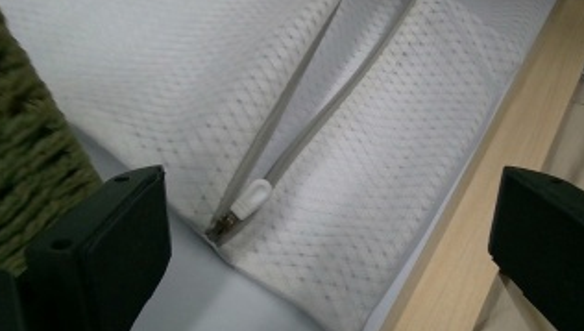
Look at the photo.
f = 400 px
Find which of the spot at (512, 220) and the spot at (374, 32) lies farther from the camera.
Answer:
the spot at (374, 32)
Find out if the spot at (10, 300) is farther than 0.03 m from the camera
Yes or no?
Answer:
yes
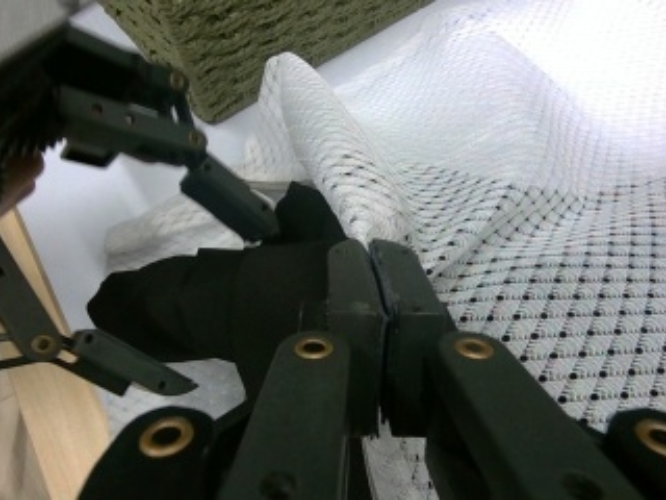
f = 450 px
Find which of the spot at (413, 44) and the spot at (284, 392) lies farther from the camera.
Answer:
the spot at (413, 44)
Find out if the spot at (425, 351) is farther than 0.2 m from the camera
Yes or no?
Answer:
no
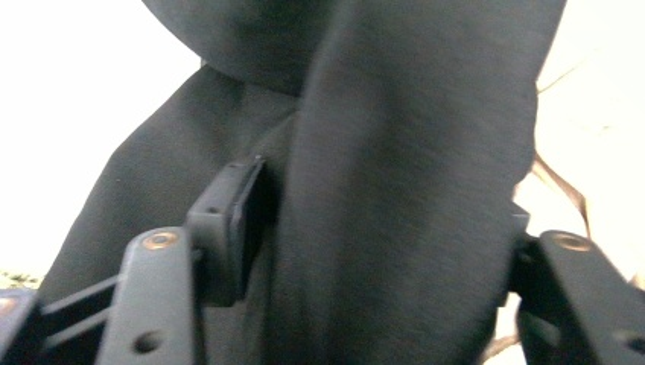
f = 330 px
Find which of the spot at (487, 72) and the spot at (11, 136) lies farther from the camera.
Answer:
the spot at (11, 136)
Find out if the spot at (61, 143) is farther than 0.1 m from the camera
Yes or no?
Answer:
yes
